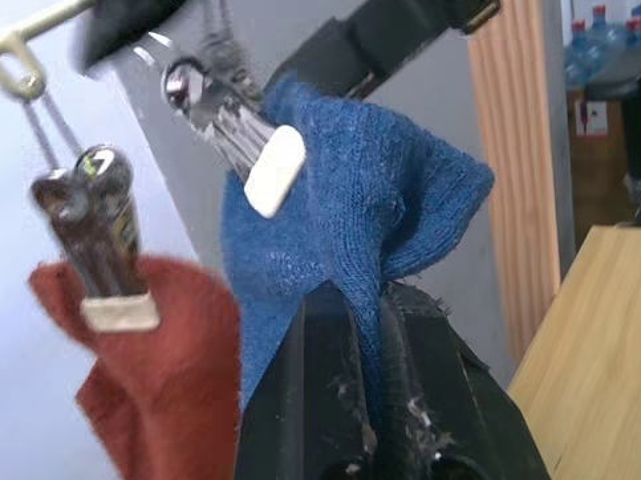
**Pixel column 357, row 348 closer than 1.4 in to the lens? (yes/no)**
No

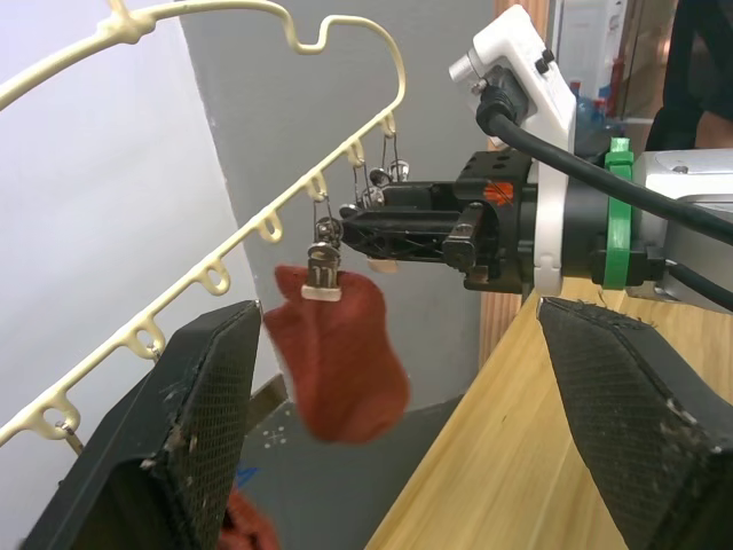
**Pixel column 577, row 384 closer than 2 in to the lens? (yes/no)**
No

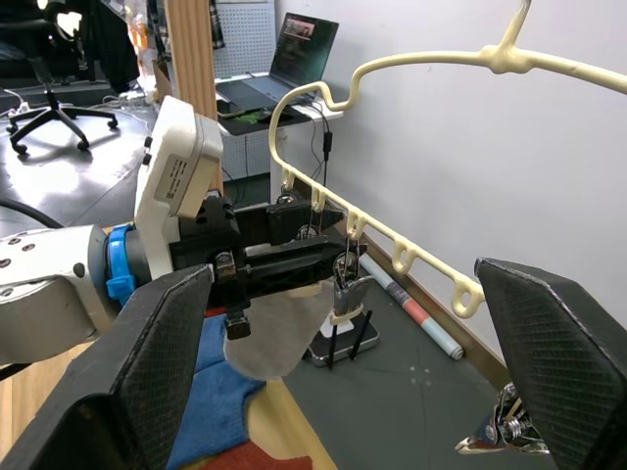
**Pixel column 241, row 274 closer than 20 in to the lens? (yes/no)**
Yes

